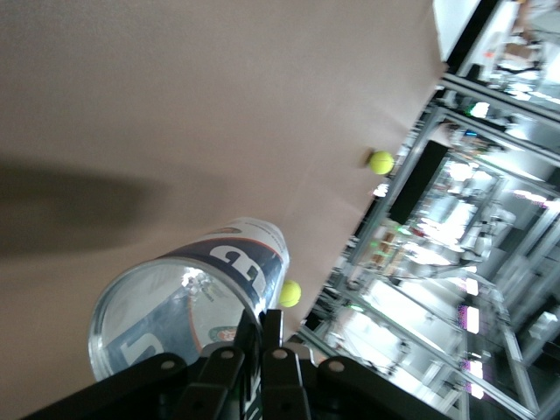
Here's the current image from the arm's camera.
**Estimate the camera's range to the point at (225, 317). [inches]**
Roughly 8.3 in

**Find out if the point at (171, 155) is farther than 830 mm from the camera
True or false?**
False

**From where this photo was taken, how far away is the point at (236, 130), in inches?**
Roughly 15.6 in

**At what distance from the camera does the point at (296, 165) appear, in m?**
Roughly 0.587 m

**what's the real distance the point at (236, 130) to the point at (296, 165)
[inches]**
Roughly 8.1 in

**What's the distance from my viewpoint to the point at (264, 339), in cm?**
Roughly 13.4 cm

